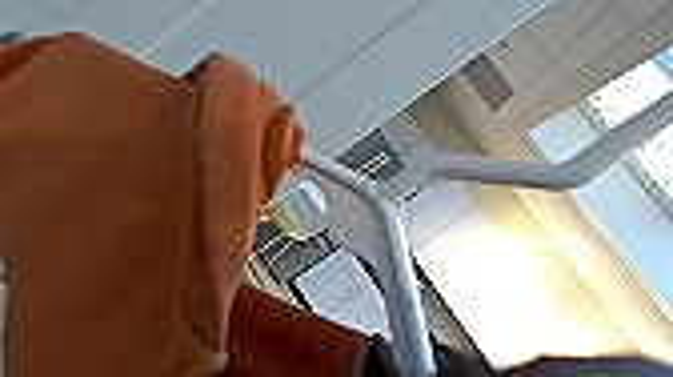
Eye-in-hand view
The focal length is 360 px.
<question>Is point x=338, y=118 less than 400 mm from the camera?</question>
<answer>no</answer>
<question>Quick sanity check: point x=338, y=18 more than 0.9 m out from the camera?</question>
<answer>no</answer>
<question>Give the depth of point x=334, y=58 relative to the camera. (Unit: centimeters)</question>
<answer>It's roughly 49.9 cm from the lens.</answer>
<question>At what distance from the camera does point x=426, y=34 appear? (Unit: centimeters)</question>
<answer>Around 49.6 cm.</answer>
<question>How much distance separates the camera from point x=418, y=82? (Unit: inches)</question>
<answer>About 19.8 in.</answer>
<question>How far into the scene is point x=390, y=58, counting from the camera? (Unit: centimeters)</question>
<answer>I'd say 50.0 cm.</answer>
